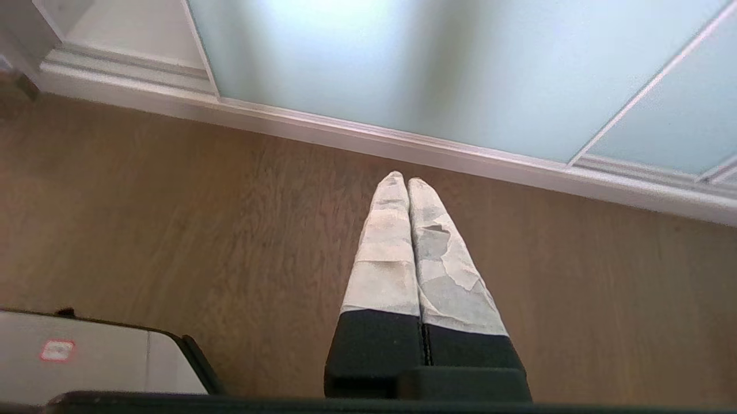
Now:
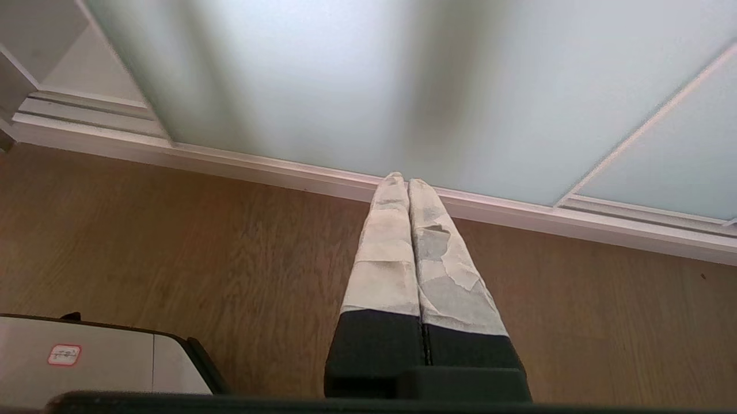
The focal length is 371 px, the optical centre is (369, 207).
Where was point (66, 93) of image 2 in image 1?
[90, 46]
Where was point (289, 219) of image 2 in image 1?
[297, 167]
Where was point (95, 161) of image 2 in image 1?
[116, 111]
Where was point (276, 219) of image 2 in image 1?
[284, 167]
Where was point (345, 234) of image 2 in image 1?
[349, 182]
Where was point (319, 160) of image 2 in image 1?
[326, 110]
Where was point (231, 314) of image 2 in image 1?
[244, 248]
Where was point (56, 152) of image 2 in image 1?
[79, 102]
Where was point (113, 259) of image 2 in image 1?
[134, 196]
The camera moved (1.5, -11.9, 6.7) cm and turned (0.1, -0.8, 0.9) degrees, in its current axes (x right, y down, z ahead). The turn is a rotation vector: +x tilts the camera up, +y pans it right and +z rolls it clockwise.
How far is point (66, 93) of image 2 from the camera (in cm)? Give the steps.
Same point in image 1: (90, 46)
Lens distortion: small
Without the rotation = (90, 46) rotated by (-0.1, 0.8, -0.9) degrees = (96, 53)
Shift in y = 53 − 93 = -40 px
Pixels from centre = 53 − 207 = -154 px
Depth = (focal length × move down − pixels from centre × move ahead) / shift = (371 × (-11.9) − (-154) × 6.7) / (-40) = (-4414.9 − (-1031.8)) / (-40) = -3383.1 / (-40) = 84.6 cm
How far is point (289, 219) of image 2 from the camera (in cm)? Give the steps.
Same point in image 1: (297, 167)
Lens distortion: small
Without the rotation = (297, 167) rotated by (-0.1, 0.8, -0.9) degrees = (302, 169)
Shift in y = 169 − 219 = -50 px
Pixels from centre = 169 − 207 = -38 px
Depth = (focal length × move down − pixels from centre × move ahead) / shift = (371 × (-11.9) − (-38) × 6.7) / (-50) = (-4414.9 − (-254.6)) / (-50) = -4160.3 / (-50) = 83.2 cm
